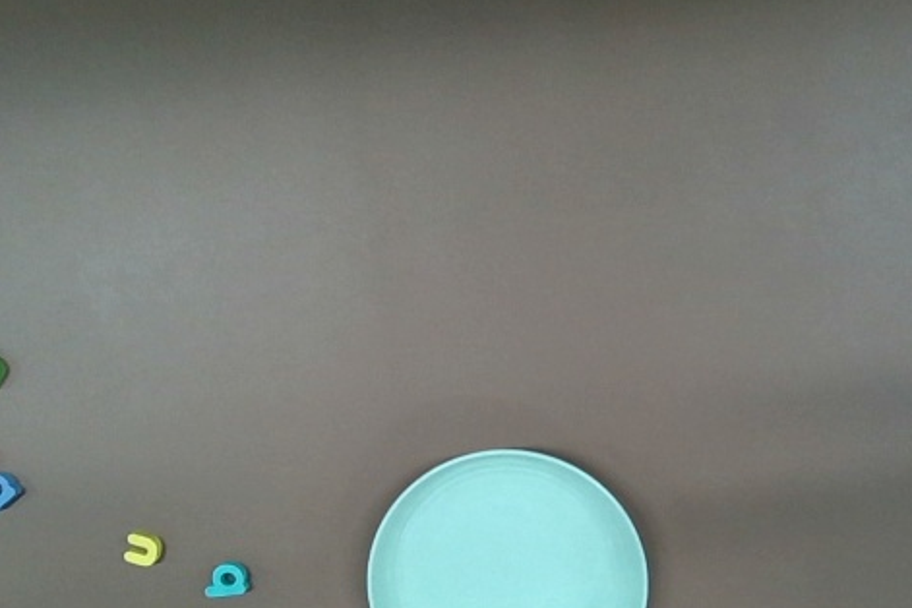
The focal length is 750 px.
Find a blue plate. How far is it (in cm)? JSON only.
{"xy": [506, 574], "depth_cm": 54.7}
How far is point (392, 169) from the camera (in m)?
0.51
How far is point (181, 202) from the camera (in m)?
0.52
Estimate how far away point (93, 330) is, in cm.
53.9
